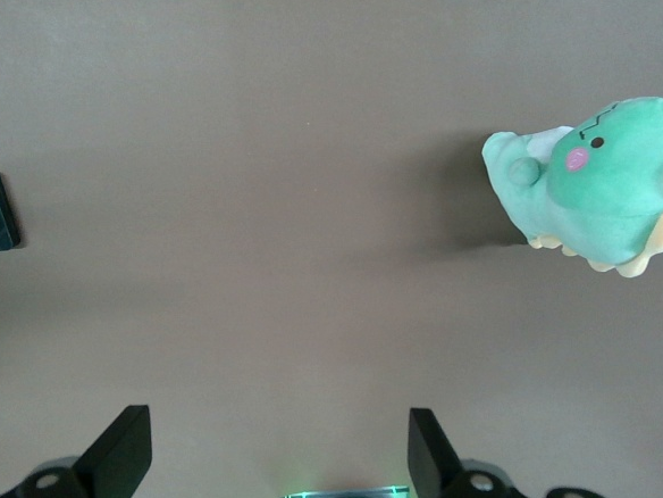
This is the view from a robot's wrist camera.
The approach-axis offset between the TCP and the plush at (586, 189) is 17.1 centimeters.
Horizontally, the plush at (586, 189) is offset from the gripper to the right.
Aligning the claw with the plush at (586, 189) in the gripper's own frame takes 21.6 centimeters to the right and 9.2 centimeters up.
